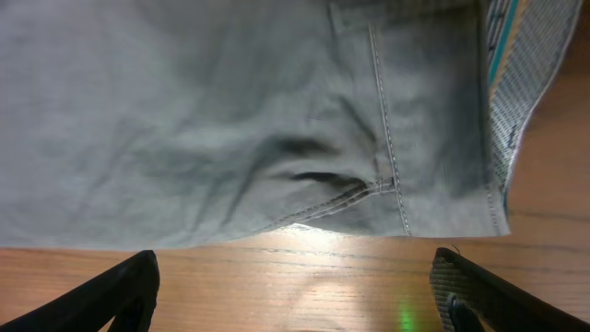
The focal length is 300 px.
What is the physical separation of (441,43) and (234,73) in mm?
80

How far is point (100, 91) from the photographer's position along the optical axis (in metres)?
0.134

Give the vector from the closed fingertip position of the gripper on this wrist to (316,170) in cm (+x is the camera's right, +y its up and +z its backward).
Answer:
(1.2, 3.2, -4.9)

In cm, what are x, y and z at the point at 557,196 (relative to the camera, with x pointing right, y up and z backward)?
(12.3, -1.5, -13.7)

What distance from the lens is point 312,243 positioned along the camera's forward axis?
0.558ft

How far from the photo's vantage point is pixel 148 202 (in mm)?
167

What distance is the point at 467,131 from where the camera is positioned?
12.3cm

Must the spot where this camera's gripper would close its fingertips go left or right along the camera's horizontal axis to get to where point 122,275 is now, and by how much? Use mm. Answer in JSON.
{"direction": "left", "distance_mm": 44}

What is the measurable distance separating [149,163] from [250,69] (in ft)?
0.246

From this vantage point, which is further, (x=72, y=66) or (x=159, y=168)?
(x=159, y=168)

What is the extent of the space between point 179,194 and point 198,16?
0.091 meters

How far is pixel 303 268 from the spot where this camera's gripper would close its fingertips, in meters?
0.092

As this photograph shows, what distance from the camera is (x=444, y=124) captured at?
0.123 m

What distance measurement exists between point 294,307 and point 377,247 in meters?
0.078

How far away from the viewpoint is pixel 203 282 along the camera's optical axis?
0.201m

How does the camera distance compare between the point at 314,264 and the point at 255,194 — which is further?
the point at 314,264

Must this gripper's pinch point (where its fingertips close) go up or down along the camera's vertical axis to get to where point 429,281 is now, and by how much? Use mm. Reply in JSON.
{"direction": "down", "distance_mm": 34}

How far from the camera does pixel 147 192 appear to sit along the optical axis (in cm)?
16.3

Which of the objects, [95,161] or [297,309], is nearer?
[95,161]

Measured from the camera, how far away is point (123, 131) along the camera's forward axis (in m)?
0.144

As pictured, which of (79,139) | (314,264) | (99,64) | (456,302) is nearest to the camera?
(456,302)

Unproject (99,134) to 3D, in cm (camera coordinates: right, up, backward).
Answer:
(-9.5, 1.5, -14.7)

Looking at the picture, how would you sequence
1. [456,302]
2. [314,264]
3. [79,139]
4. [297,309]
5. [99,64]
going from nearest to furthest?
[456,302] < [99,64] < [79,139] < [314,264] < [297,309]

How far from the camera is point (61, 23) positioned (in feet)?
0.392

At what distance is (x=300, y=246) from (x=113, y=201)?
0.110 metres

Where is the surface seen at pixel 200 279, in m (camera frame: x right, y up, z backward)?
(-0.062, -0.077, -0.200)

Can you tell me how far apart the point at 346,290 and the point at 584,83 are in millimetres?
154
